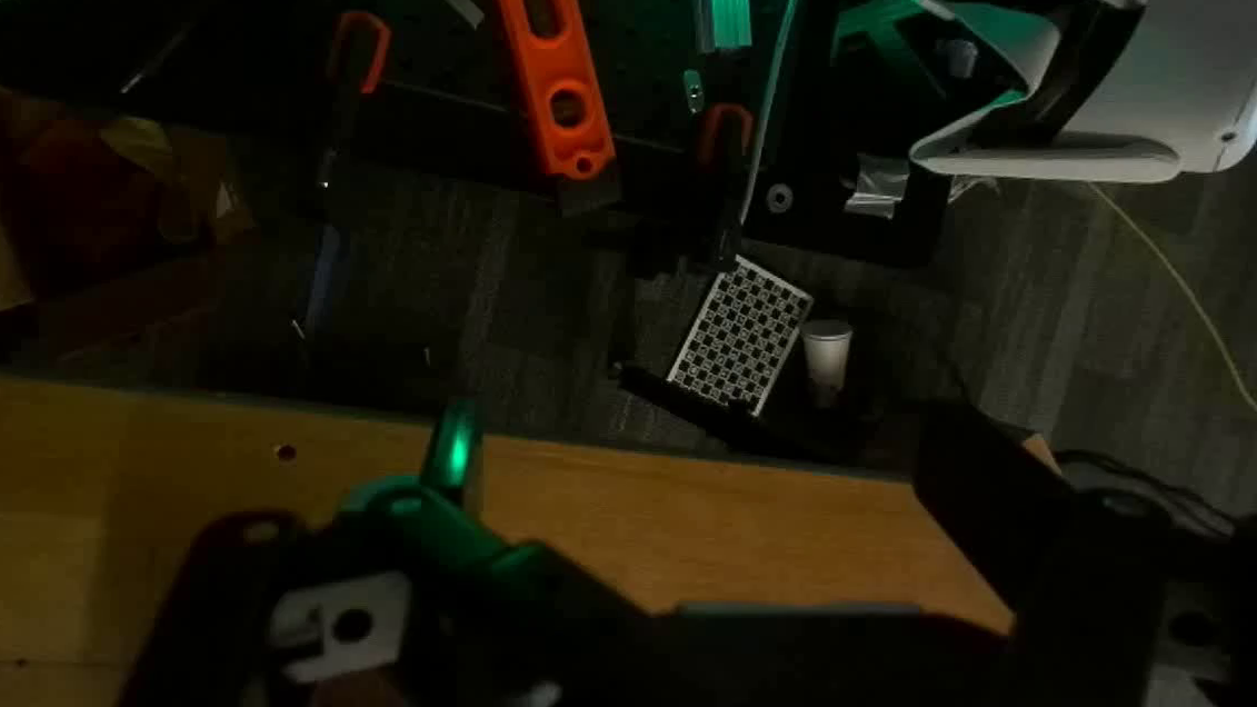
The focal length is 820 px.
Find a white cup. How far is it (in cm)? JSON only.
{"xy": [826, 351], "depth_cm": 154.4}
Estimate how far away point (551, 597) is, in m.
0.09
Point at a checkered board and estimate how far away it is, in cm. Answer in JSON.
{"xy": [745, 337], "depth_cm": 155.3}
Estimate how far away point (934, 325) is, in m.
1.68
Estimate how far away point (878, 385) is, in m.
1.66
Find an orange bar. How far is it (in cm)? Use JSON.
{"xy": [564, 58], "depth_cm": 46.1}
